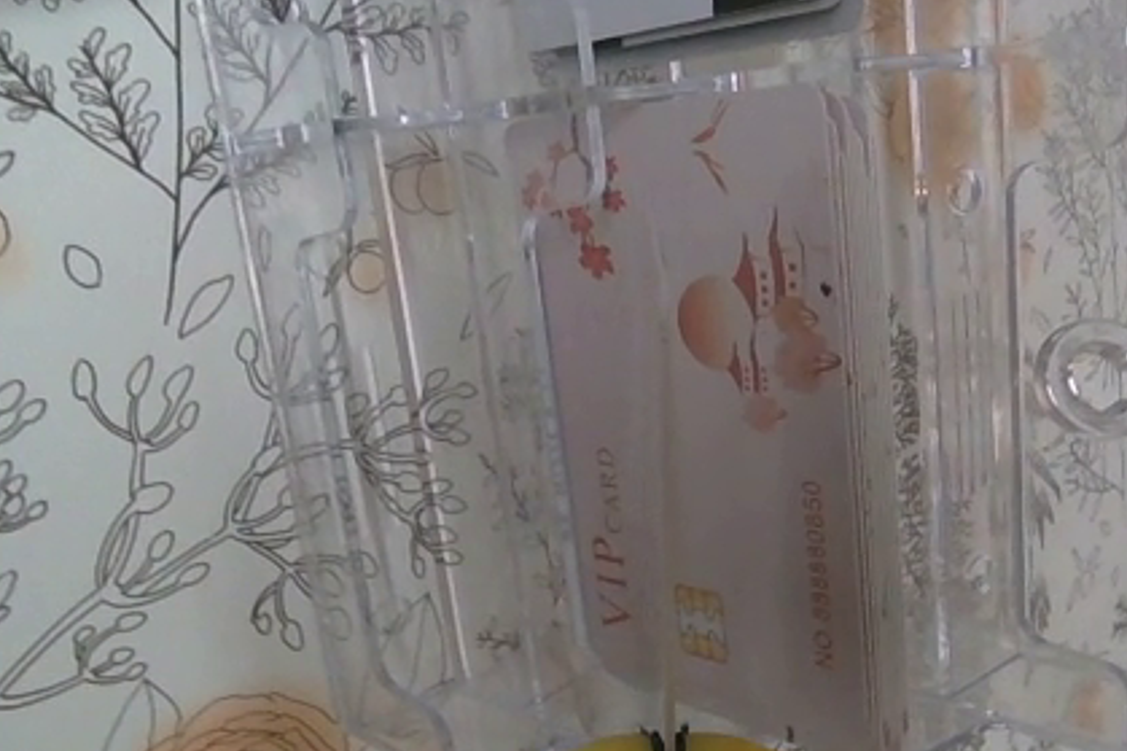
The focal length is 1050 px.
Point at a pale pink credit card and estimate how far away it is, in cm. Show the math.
Position in the image: (692, 283)
Endpoints: (670, 101), (717, 715)
Size in pixels = sqrt((717 - 670)^2 + (715 - 101)^2) = 616 px
Physical size ≈ 8.6 cm
Depth = focal length * physical size / size in pixels = 1050 * 8.6 / 616 = 14.7 cm
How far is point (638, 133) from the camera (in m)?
0.134
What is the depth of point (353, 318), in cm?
17.0
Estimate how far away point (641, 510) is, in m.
0.151
